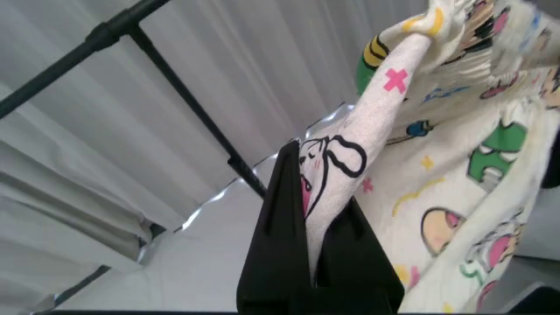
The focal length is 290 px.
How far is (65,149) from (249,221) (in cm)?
91.4

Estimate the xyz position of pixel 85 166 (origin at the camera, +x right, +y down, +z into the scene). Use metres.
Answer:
(-0.873, 0.039, 1.291)

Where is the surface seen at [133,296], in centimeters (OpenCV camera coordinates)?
(-80.1, 76.9, 157.8)

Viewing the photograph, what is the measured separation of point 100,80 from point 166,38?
0.32 m

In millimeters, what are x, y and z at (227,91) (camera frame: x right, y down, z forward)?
(-245, -331, 1419)

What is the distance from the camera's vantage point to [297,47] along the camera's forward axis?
1444 mm

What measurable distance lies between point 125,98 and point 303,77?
0.88 meters

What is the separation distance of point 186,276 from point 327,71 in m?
1.35

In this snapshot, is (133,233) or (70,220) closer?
(70,220)

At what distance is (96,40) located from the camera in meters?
0.47

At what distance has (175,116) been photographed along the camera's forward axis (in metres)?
1.37

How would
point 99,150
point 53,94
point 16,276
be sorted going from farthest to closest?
1. point 16,276
2. point 99,150
3. point 53,94

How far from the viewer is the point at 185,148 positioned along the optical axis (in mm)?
1491

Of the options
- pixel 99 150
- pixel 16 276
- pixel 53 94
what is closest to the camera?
pixel 53 94

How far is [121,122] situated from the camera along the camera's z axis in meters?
1.28

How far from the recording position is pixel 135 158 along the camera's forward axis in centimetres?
140.0

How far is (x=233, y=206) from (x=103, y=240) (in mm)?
720

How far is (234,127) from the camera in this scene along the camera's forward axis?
5.084 feet

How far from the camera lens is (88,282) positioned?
176.8 centimetres

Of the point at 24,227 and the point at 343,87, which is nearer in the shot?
the point at 24,227

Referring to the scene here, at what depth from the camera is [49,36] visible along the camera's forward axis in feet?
3.29

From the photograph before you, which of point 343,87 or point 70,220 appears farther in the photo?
point 343,87

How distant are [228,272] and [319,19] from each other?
1.33m
